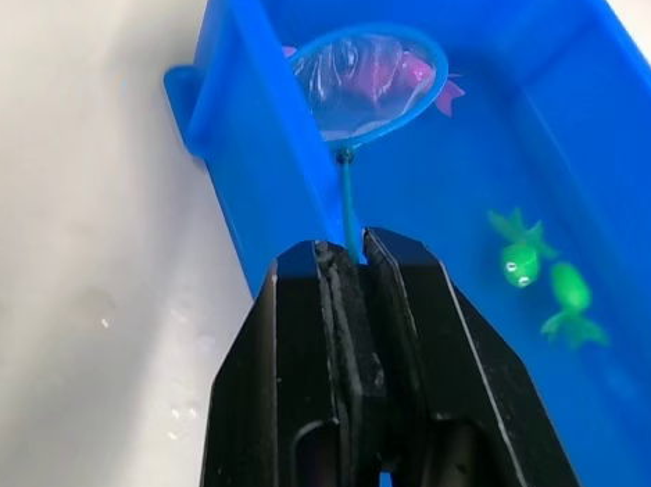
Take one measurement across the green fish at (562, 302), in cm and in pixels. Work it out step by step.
Real size ≈ 3.7 cm
Edge pixels: (551, 271), (579, 345)
Size in pixels = √((579 - 551)² + (345 - 271)²) = 79 px
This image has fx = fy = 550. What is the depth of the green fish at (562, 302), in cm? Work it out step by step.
Distance = focal length · real size / size in pixels = 550 · 3.7 / 79 = 25.8 cm
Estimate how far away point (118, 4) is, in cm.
26.8
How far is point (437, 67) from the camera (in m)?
0.20
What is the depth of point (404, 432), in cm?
6.2
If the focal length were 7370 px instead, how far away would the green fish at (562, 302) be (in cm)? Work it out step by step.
Distance = focal length · real size / size in pixels = 7370 · 3.7 / 79 = 345.2 cm
